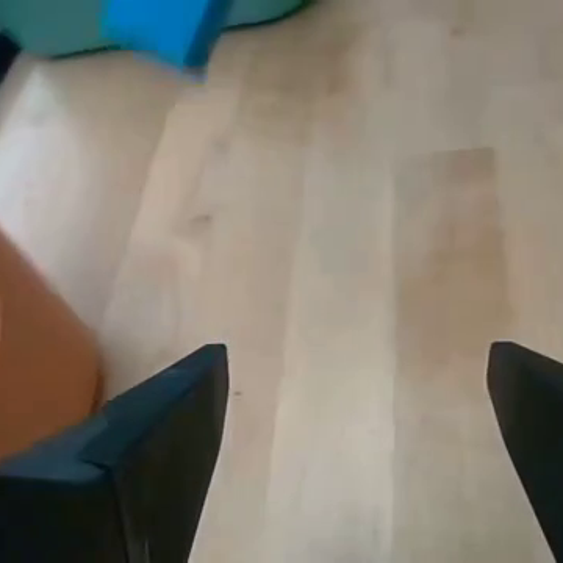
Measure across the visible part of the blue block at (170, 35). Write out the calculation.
Actual size ≈ 3.3 cm
Endpoints: (105, 35), (219, 35)
Size in pixels = 219 - 105 = 114 px
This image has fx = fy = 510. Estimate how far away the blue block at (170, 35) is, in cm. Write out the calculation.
Distance from the camera = focal length · actual size / size in pixels = 510 · 3.3 / 114 = 14.8 cm
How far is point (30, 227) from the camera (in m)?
0.293
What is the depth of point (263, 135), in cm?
28.7
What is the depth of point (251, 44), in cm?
33.3
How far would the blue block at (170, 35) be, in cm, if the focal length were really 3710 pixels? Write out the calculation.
Distance from the camera = focal length · actual size / size in pixels = 3710 · 3.3 / 114 = 107.4 cm
